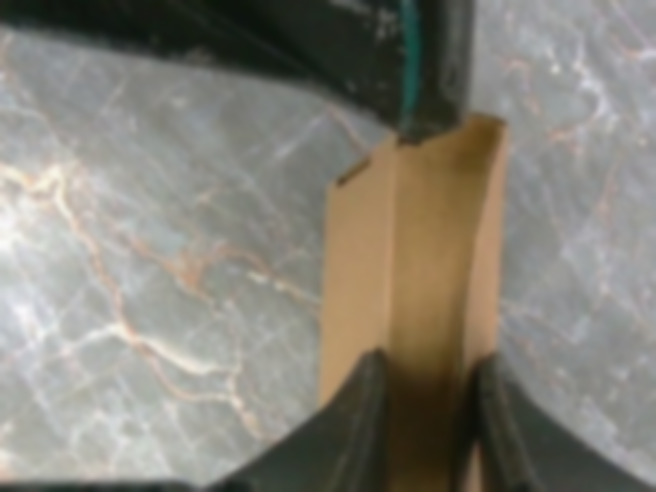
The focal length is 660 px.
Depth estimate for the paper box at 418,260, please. Estimated at 14 centimetres.
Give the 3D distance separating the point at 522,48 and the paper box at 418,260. Estimated: 14 centimetres.
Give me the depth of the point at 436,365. The point at 436,365 sits about 14 centimetres away.
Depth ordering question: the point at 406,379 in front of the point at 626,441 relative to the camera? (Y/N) Y
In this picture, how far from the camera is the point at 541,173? About 24 centimetres.
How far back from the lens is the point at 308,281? Around 23 centimetres.
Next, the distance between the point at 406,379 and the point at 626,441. ~15 centimetres
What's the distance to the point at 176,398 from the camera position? Around 22 centimetres.
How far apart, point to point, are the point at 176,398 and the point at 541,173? The distance is about 15 centimetres.
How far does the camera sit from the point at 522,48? It's about 24 centimetres away.
